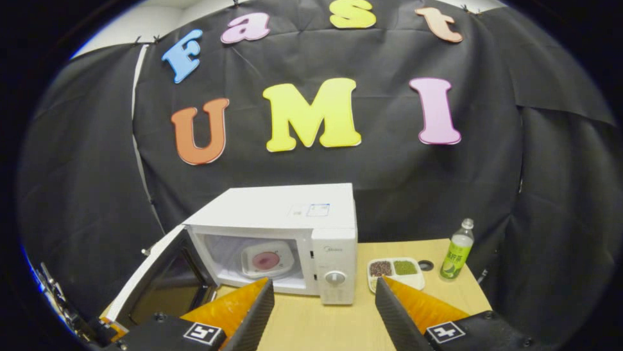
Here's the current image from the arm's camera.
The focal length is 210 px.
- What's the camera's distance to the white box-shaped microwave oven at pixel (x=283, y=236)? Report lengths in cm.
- approx. 40.4 cm
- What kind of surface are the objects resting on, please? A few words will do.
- A light wooden table
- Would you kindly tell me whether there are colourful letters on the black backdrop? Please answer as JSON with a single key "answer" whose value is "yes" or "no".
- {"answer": "yes"}
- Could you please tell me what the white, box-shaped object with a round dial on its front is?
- It is a microwave oven.
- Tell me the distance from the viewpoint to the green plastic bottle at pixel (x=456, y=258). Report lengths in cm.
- approx. 39.7 cm
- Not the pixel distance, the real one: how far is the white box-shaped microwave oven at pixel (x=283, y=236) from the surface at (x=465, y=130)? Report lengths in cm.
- approx. 79.4 cm
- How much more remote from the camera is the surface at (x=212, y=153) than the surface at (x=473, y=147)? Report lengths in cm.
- approx. 21.2 cm
